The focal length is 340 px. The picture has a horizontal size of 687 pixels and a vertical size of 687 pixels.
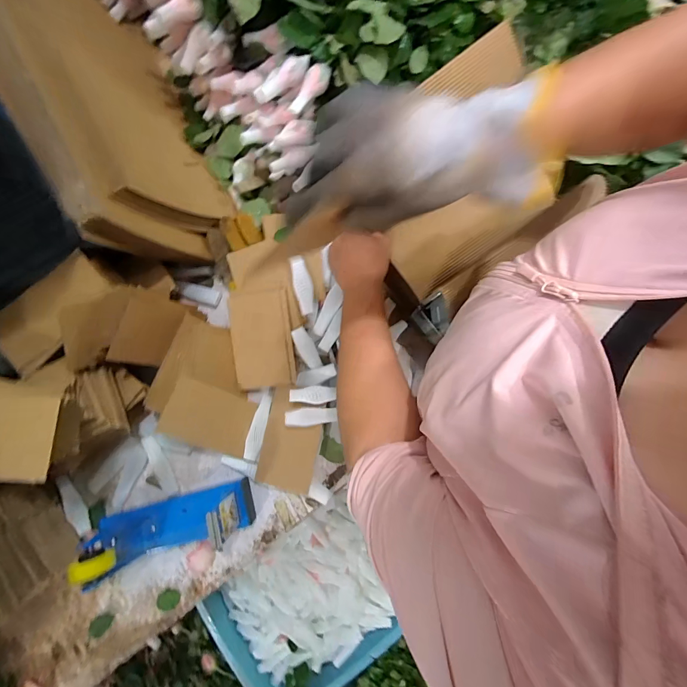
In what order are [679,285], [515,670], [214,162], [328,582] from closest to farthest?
[515,670], [679,285], [214,162], [328,582]

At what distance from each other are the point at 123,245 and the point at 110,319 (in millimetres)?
89

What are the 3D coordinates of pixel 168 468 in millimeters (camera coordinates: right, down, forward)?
(-271, 190, 505)

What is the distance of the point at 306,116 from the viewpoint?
1.729ft

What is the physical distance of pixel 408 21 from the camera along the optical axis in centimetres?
48.3

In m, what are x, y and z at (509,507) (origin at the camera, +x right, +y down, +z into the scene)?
(0.075, 0.074, 0.160)

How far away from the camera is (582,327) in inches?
7.75

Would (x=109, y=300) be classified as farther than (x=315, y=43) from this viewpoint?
No

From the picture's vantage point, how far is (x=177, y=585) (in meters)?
0.484

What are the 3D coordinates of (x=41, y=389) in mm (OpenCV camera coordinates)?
(-342, 51, 362)

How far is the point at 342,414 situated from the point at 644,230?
0.258 meters

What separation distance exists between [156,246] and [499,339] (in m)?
0.409

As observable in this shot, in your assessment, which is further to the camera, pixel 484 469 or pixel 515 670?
pixel 484 469

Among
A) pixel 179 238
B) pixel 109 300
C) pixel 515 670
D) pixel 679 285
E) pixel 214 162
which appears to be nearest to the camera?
pixel 515 670

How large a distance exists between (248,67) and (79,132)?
0.288 m

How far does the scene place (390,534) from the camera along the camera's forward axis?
23.3 centimetres

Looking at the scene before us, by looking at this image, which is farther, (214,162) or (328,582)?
(328,582)

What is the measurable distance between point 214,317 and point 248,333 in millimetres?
98

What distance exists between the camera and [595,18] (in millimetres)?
542

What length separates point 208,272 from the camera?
0.540 metres

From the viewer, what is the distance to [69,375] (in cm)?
37.6

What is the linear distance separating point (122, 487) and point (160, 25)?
2.222 ft

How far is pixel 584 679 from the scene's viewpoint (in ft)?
0.390
